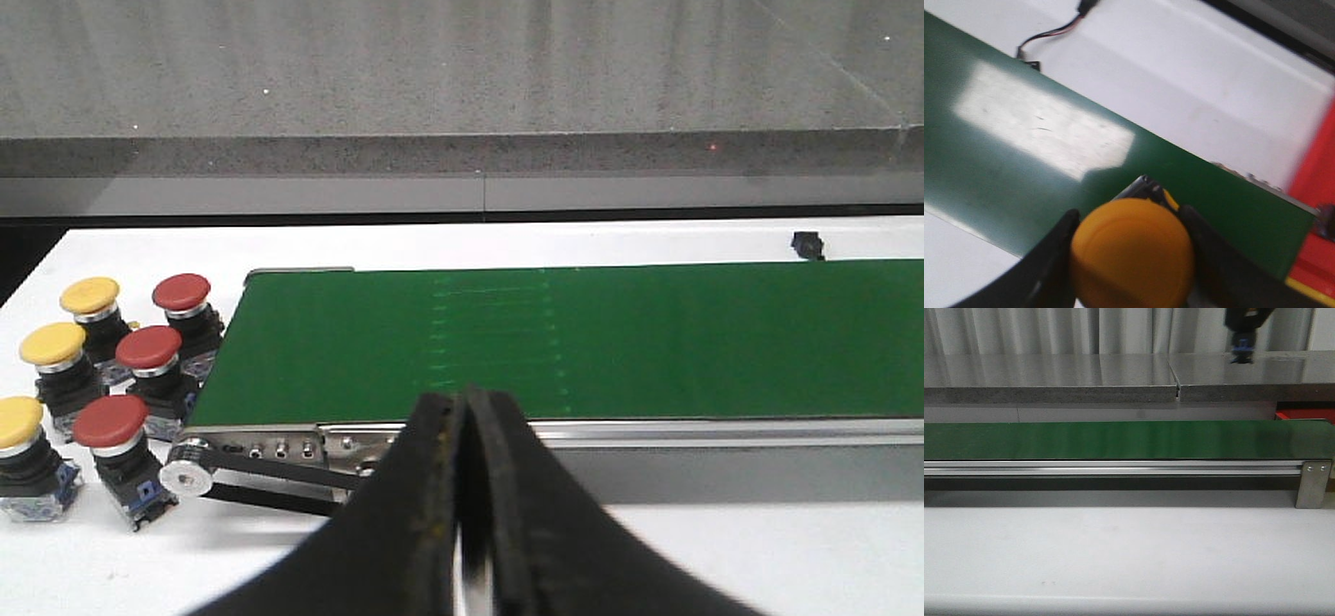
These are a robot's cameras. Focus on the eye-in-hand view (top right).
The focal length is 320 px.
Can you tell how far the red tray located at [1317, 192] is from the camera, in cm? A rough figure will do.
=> Around 36 centimetres.
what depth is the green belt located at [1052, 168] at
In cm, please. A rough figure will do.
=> I'd say 27 centimetres.
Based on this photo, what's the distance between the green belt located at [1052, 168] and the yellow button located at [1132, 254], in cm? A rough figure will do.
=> They're about 20 centimetres apart.
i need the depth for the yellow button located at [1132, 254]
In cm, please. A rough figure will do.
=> Roughly 8 centimetres from the viewpoint.
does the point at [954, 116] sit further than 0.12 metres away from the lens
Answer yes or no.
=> Yes
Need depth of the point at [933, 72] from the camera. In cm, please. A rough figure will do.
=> 28 centimetres, roughly.
